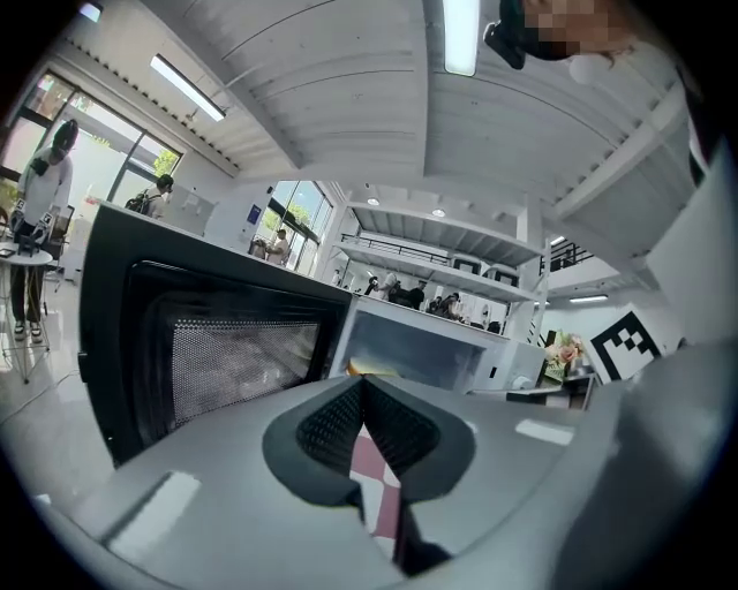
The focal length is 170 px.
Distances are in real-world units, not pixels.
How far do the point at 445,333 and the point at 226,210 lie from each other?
431.3cm

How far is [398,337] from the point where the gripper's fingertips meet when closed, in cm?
25.4

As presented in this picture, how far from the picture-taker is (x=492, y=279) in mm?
1364

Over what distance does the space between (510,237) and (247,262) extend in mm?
1790

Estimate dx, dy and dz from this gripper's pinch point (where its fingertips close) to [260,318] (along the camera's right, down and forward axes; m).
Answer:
(-0.118, -0.026, 0.055)

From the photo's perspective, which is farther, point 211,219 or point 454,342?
point 211,219

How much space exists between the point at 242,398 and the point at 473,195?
258.0 centimetres

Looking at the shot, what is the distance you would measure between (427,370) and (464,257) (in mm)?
1448

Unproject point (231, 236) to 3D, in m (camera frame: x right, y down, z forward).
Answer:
(-2.893, -1.206, 3.108)

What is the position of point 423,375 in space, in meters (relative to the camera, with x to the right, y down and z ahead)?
(0.126, 0.179, 0.345)

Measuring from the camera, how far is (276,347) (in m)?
0.201

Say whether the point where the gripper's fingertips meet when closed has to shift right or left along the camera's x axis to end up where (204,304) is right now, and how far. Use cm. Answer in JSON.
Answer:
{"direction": "left", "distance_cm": 13.1}

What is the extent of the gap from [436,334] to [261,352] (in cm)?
30.4

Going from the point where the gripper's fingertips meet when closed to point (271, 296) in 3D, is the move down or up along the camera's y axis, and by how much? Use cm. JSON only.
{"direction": "up", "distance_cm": 4.9}

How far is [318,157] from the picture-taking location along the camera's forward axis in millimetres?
2226

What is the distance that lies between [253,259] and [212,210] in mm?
4064

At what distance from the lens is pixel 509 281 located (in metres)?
1.326

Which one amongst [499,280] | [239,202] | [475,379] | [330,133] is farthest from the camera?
[239,202]

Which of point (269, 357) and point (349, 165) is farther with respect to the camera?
point (349, 165)

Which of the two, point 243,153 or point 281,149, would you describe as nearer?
point 281,149

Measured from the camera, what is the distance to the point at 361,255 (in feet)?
5.489

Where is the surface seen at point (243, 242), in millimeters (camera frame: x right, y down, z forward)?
(-2808, -1159, 3461)

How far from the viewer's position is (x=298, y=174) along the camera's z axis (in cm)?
242.4

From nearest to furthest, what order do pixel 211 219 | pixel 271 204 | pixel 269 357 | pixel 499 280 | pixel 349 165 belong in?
pixel 269 357 → pixel 499 280 → pixel 349 165 → pixel 211 219 → pixel 271 204

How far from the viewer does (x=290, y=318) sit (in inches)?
8.28

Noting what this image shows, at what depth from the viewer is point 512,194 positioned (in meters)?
1.636

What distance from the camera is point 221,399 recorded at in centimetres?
13.0
